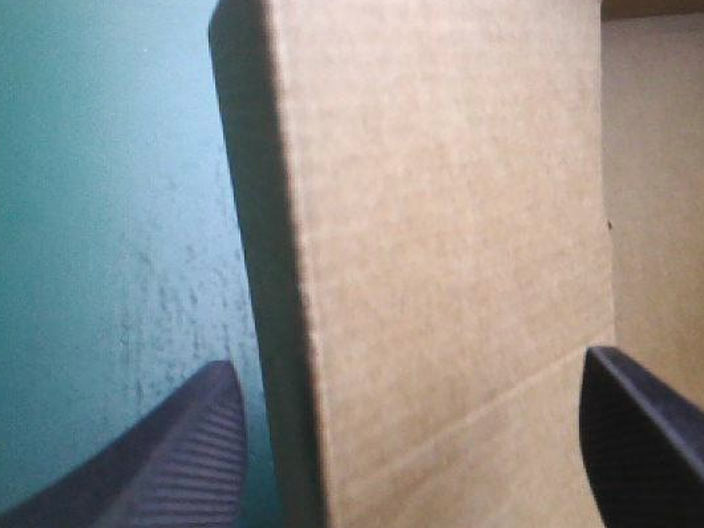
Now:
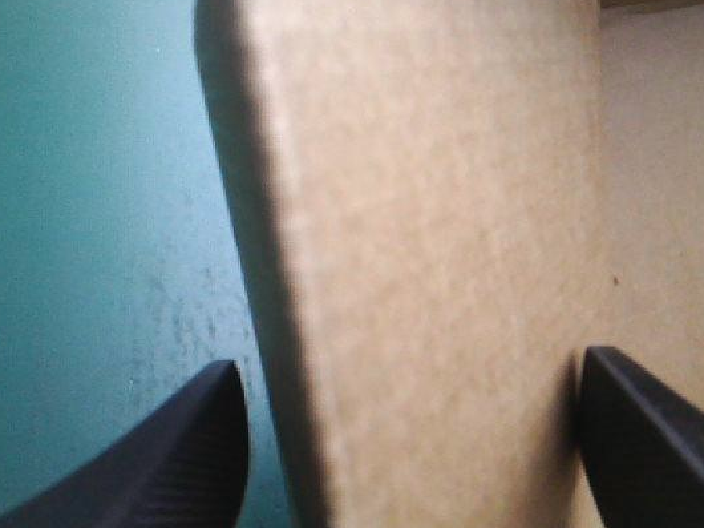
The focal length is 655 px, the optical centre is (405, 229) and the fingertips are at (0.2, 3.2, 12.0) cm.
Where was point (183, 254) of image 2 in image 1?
[168, 232]
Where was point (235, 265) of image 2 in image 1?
[215, 243]
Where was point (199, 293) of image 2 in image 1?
[183, 267]
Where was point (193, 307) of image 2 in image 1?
[177, 280]
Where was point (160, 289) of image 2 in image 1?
[146, 263]
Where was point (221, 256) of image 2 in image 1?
[202, 234]
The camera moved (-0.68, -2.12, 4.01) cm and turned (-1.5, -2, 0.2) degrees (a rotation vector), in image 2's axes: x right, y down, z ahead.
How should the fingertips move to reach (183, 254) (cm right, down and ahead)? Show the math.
In image 1: (168, 232)
Lens distortion: small
With the camera's turn undone = (168, 232) rotated by (1.5, 2, -0.2) degrees = (193, 216)
Disparity in y = 216 - 254 = -38 px
Pixels from centre = 216 - 229 = -13 px
Depth = (focal length · move down - pixels from centre · move ahead) / disparity = (655 · (-2.12) - (-13) · 4.01) / (-38) = (-1388.6 - (-52.13)) / (-38) = -1336.47 / (-38) = 35.2 cm
Right of the camera = (x - centre x) · depth / focal length = (183 - 405) · 35.2 / 655 = -11.9 cm
Down from the camera = (y - centre y) · depth / focal length = (254 - 229) · 35.2 / 655 = 1.3 cm
Offset = (right, down, depth) - fingertips = (-11.9, 1.3, 35.2) - (0.2, 3.2, 12.0) = (-12.1, -1.9, 23.2) cm
Would closing now pinch that exact spot? no
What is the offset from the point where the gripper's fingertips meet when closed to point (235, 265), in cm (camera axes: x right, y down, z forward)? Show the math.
In image 1: (215, 243)
Lens distortion: small
With the camera's turn undone = (215, 243) rotated by (1.5, 2, -0.2) degrees = (240, 226)
Disparity in y = 226 - 265 = -39 px
Pixels from centre = 226 - 229 = -3 px
Depth = (focal length · move down - pixels from centre · move ahead) / disparity = (655 · (-2.12) - (-3) · 4.01) / (-39) = (-1388.6 - (-12.03)) / (-39) = -1376.57 / (-39) = 35.3 cm
Right of the camera = (x - centre x) · depth / focal length = (235 - 405) · 35.3 / 655 = -9.2 cm
Down from the camera = (y - centre y) · depth / focal length = (265 - 229) · 35.3 / 655 = 1.9 cm
Offset = (right, down, depth) - fingertips = (-9.2, 1.9, 35.3) - (0.2, 3.2, 12.0) = (-9.4, -1.3, 23.3) cm
Would closing now pinch that exact spot? no
